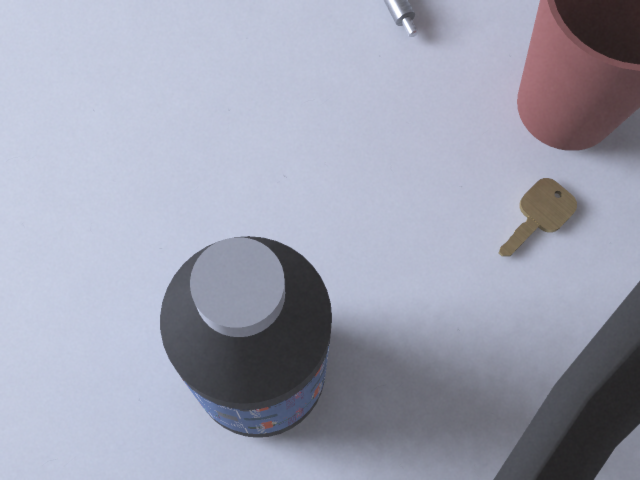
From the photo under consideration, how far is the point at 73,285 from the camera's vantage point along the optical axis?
42.6 centimetres

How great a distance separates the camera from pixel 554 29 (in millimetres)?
369

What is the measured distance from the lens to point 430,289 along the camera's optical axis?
0.429 metres

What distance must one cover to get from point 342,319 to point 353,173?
0.258 feet

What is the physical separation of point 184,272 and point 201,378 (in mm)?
39

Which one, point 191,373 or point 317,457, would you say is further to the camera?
point 317,457

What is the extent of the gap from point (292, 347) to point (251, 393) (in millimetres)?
23

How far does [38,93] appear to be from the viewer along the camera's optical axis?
1.514 feet

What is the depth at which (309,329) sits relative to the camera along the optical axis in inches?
11.95

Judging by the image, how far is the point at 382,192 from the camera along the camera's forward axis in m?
0.446

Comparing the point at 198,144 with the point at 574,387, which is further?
the point at 198,144

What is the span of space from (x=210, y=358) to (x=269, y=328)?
2.5cm

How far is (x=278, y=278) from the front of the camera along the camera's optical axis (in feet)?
0.900

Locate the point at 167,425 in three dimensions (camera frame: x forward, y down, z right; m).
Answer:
(0.404, 0.087, -0.072)

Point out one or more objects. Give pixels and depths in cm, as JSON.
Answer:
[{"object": "key", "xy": [541, 212], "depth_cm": 44.0}, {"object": "bottle", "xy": [249, 333], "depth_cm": 27.8}]

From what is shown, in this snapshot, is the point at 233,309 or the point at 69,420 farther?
the point at 69,420

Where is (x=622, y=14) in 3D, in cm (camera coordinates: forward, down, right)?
(42.7, -11.2, 15.0)

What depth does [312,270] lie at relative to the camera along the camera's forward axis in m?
0.320
